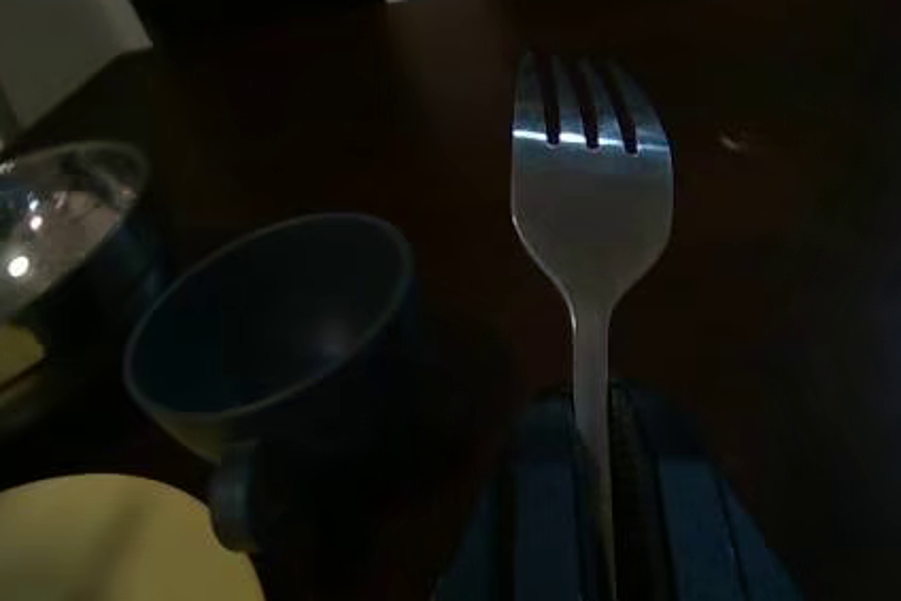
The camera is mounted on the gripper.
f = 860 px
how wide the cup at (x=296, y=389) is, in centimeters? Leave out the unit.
7.3

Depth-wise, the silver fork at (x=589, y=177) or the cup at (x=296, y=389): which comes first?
silver fork

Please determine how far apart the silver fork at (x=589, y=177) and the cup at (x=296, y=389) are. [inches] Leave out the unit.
4.8

